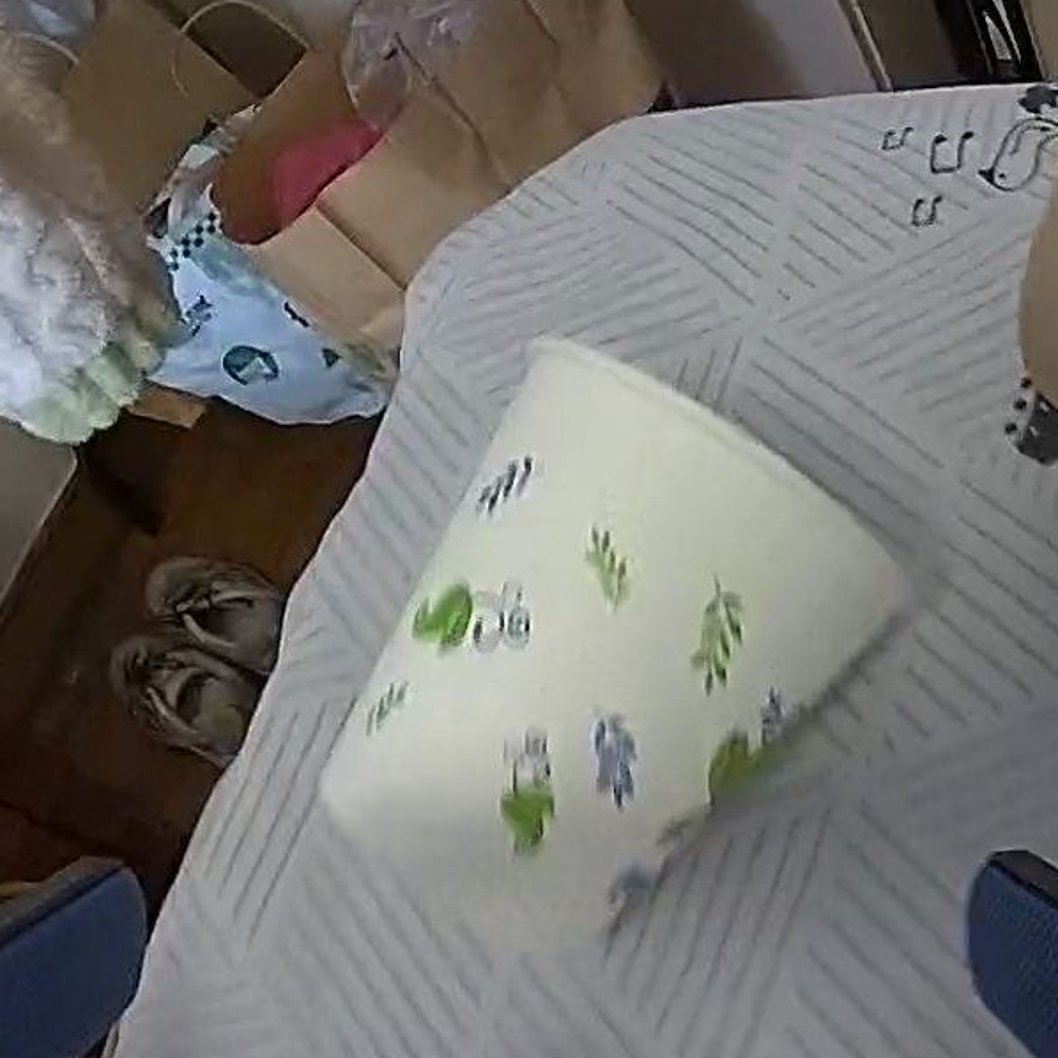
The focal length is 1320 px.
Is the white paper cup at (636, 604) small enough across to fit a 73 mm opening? yes
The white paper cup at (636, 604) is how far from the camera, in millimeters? 182 mm
